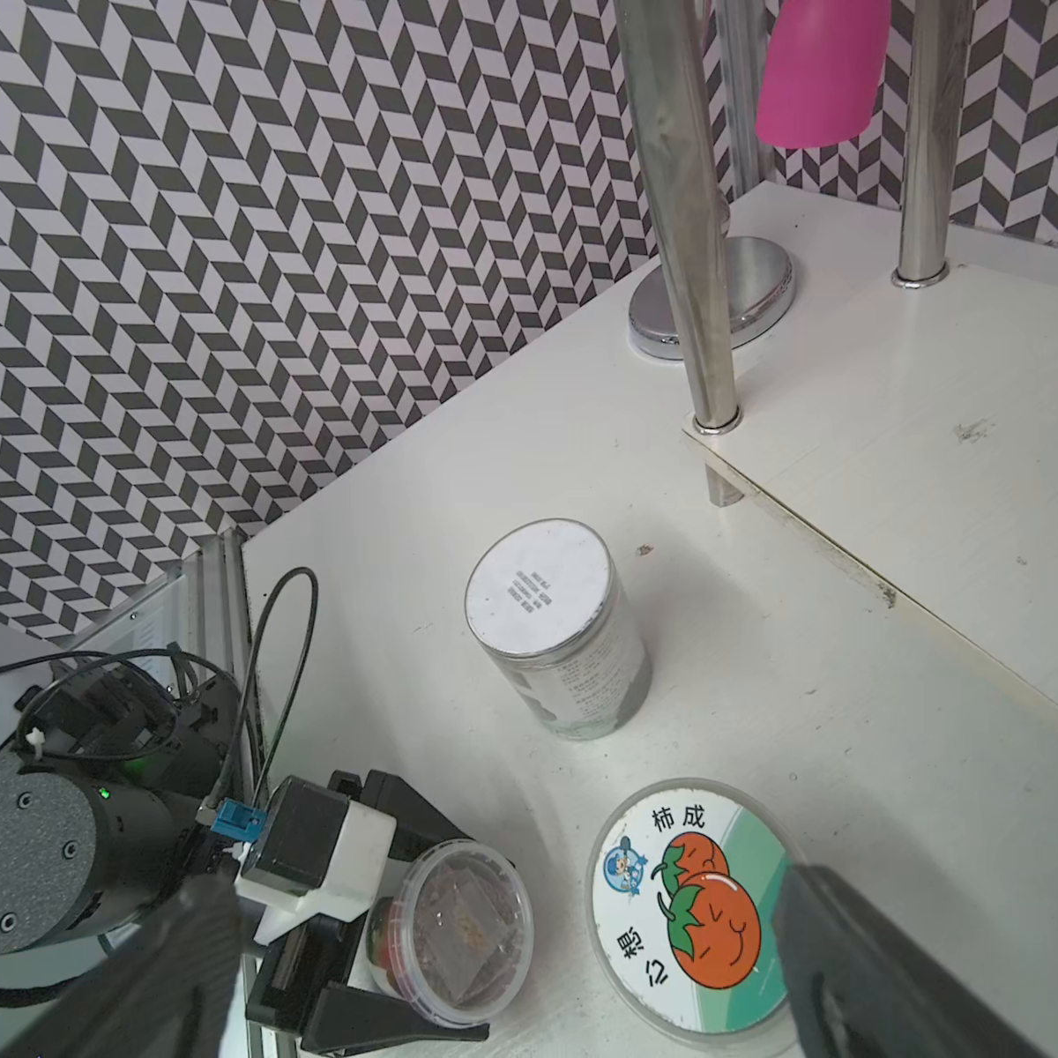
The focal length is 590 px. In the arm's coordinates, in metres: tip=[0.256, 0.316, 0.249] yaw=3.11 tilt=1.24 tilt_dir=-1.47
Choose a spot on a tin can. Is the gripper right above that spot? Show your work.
Tin can: pixel (547, 607)
Where the gripper would land: (647, 1023)
Gap right in the image ≈ -0.015 m
Gap up in the image ≈ 0.157 m
Image right, in the arm's axes = (cos(yaw), sin(yaw)) = (cos(3.11), sin(3.11)) = (-1.000, 0.032)
Image up, in the arm's axes = (-sin(yaw), cos(yaw)) = (-0.032, -1.000)
Move = gap right × image right + gap up × image up = -0.015 × (-1.000, 0.032) + 0.157 × (-0.032, -1.000) = (0.010, -0.157) m
New position = tip + move = (0.256, 0.316) + (0.010, -0.157) = (0.266, 0.159) m
Distance to move = √(0.010² + (-0.157)²) = 0.157 m
Lined up (within 0.02 m)? 0.157 ≥ 0.02, so no
